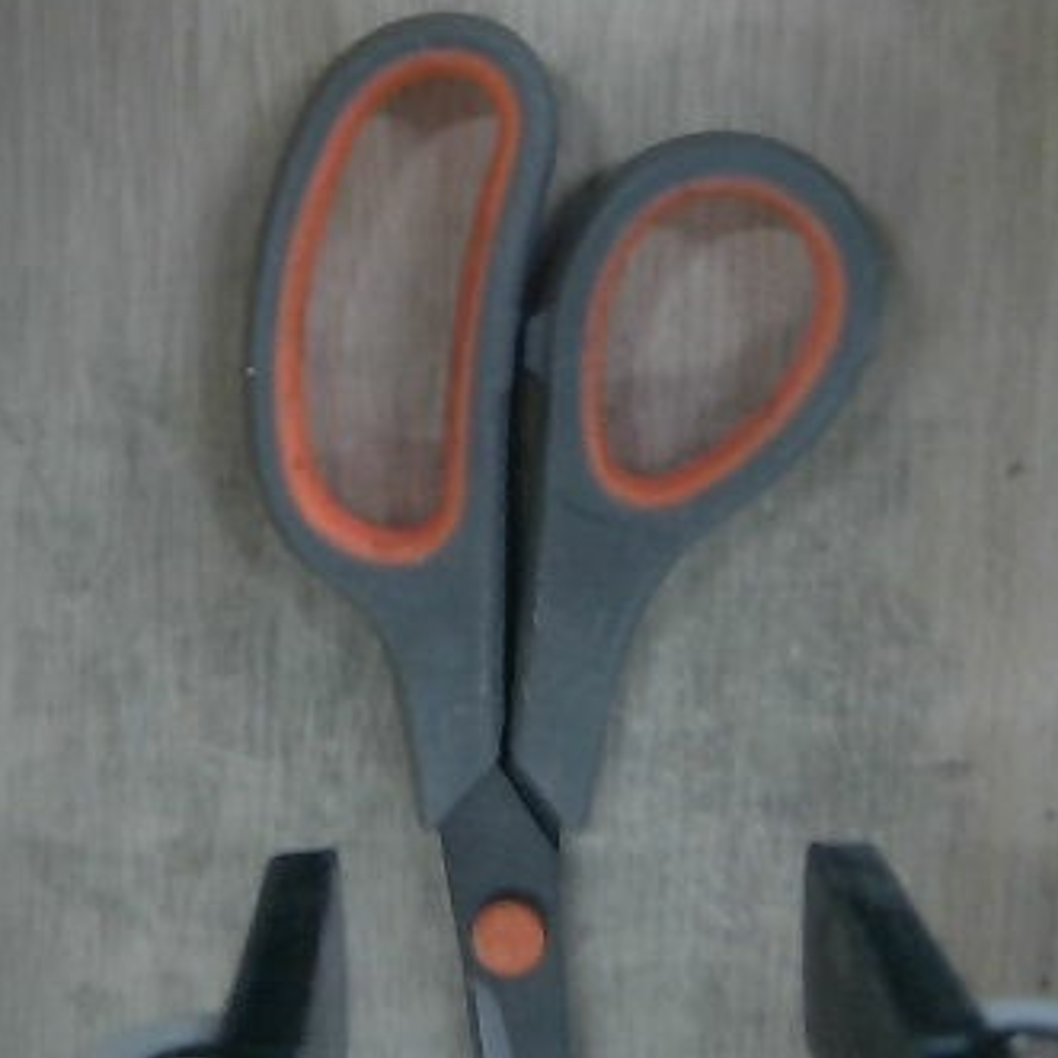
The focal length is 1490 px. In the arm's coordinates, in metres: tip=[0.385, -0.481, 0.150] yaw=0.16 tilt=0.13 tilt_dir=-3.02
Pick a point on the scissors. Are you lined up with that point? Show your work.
Scissors: at (506, 599)
Spot straight below the gripper: (589, 809)
Offset right in the picture ≈ -0.010 m
Offset up in the picture ≈ 0.028 m
Picture right, in the arm's axes = (cos(yaw), sin(yaw)) = (cos(0.16), sin(0.16)) = (0.987, 0.159)
Picture up, in the arm's axes = (-sin(yaw), cos(yaw)) = (-0.159, 0.987)
Move = offset right × picture right + offset up × picture up = -0.010 × (0.987, 0.159) + 0.028 × (-0.159, 0.987) = (-0.014, 0.026) m
Target = tip + move = (0.385, -0.481) + (-0.014, 0.026) = (0.371, -0.455) m
Distance to move = √((-0.014)² + 0.026²) = 0.030 m
Lined up (within 0.02 m)? 0.030 ≥ 0.02, so no
